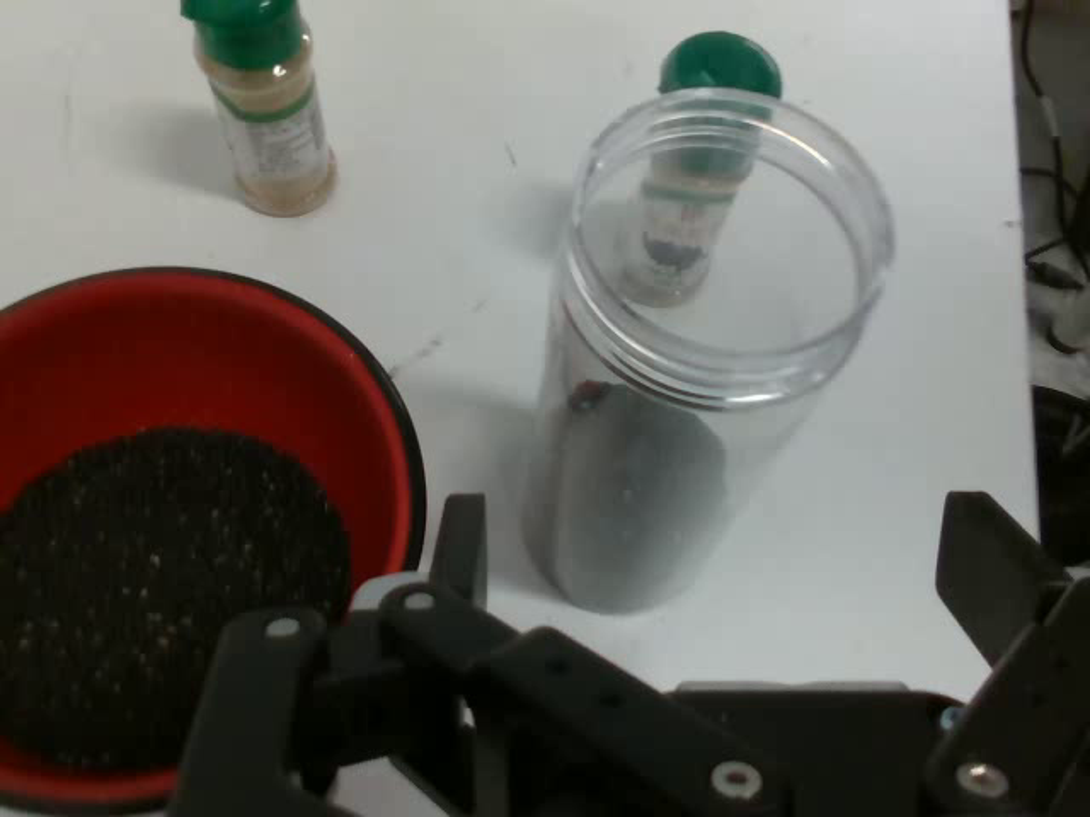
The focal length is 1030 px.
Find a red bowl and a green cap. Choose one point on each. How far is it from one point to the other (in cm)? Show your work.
Red bowl: at (111, 356), depth ≈ 32.6 cm
Green cap: at (247, 34), depth ≈ 31.7 cm
Gap in the image plane ≈ 10.8 cm
Depth gap = 32.6 - 31.7 = 0.9 cm
Straight-line distance = √(gap in the image plane² + depth gap²) = √(10.8² + 0.9²) = 10.8 cm
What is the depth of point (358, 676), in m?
0.13
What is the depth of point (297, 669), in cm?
11.8
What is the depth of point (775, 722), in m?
0.11
